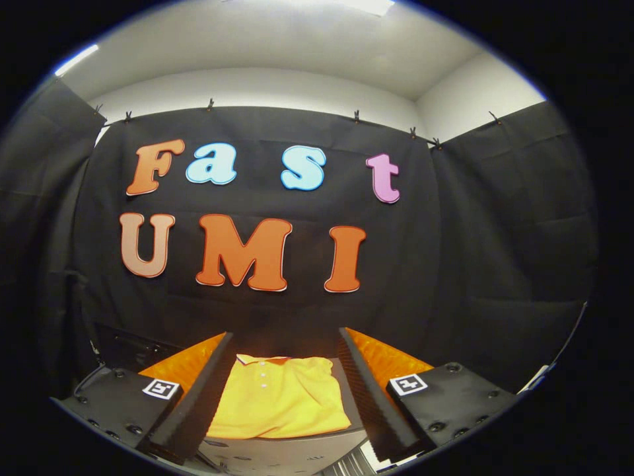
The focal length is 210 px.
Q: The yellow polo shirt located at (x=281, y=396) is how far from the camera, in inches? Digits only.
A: 11.7
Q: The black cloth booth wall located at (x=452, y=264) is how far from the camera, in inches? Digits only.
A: 37.0
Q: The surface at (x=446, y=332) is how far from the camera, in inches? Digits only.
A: 33.4
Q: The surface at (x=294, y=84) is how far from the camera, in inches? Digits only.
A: 56.8
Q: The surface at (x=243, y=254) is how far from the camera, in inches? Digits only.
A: 32.1
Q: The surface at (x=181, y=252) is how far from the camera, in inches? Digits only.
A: 29.7
